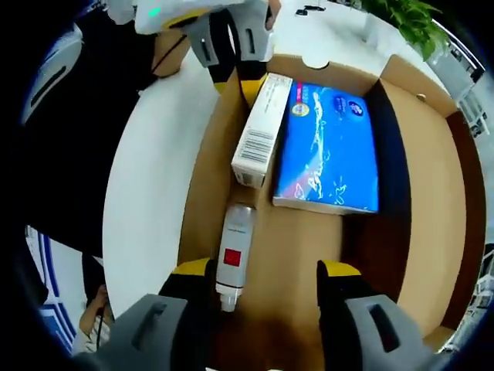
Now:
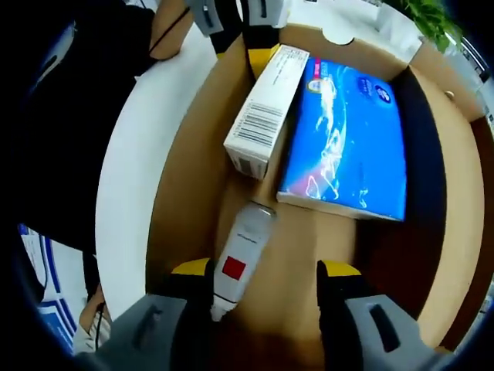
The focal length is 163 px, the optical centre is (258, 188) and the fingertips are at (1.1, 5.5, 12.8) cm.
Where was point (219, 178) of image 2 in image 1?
[228, 189]
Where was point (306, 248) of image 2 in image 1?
[296, 242]
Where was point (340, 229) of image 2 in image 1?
[325, 224]
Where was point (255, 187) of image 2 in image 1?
[254, 195]
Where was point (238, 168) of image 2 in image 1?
[241, 180]
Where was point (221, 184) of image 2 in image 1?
[227, 195]
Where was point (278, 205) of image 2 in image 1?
[273, 208]
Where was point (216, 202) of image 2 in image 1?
[224, 211]
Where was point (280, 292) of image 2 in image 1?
[276, 280]
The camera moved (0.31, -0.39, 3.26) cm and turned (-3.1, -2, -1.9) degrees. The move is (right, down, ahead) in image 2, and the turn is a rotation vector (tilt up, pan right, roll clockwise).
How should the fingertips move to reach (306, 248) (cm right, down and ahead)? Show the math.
In image 1: (296, 242)
Lens distortion: too large to triangulate
Estimated depth ≈ 13.9 cm
Right of the camera ≈ 4.4 cm
Down from the camera ≈ 5.5 cm
From the fingertips = (right, down, depth) − fingertips = (4.4, 5.5, 13.9) − (1.1, 5.5, 12.8) = (3.3, 0.0, 1.1) cm
Between the fingers? maybe
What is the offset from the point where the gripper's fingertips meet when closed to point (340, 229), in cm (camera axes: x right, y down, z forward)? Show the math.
In image 1: (325, 224)
Lens distortion: too large to triangulate
Estimated depth ≈ 13.9 cm
Right of the camera ≈ 7.8 cm
Down from the camera ≈ 3.9 cm
From the fingertips = (right, down, depth) − fingertips = (7.8, 3.9, 13.9) − (1.1, 5.5, 12.8) = (6.7, -1.6, 1.1) cm
Between the fingers? no
